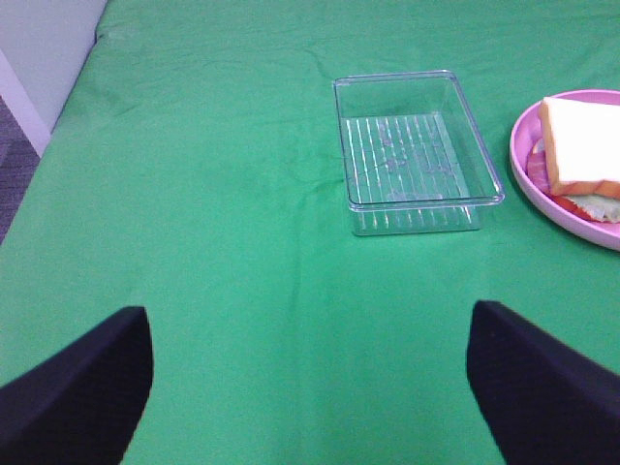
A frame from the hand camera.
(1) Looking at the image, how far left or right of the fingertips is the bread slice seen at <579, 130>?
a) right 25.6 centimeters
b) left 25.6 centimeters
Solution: a
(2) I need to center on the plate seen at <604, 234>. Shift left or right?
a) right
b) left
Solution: a
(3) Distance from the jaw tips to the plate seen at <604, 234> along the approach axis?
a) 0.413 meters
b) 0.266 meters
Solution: b
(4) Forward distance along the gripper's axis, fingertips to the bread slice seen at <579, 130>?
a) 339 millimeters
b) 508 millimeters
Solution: a
